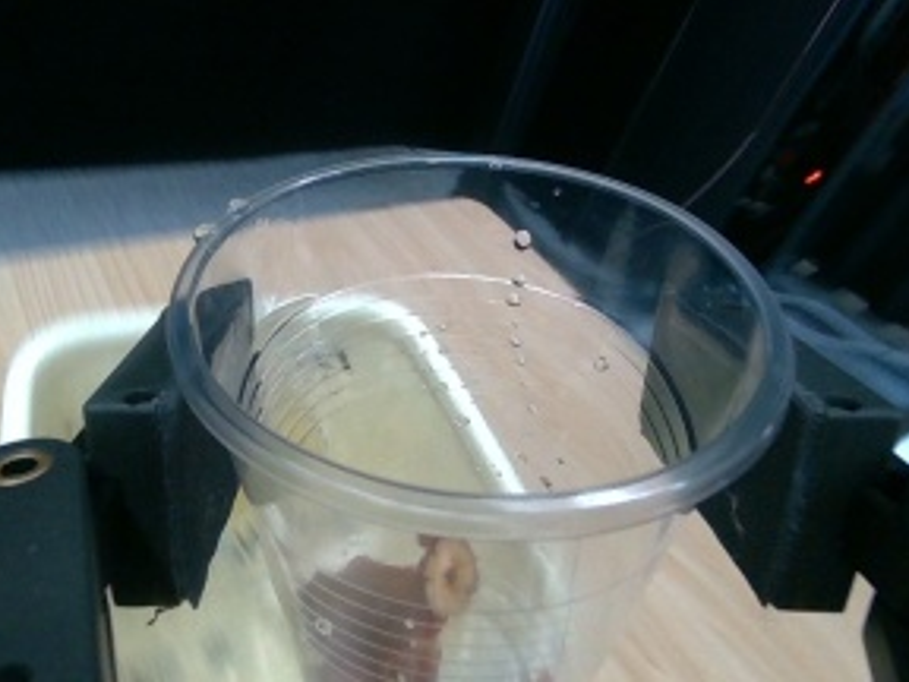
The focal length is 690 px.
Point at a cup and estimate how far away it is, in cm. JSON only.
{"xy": [500, 383], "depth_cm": 14.0}
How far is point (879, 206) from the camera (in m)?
1.769
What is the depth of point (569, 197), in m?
0.116
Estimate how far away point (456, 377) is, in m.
0.141
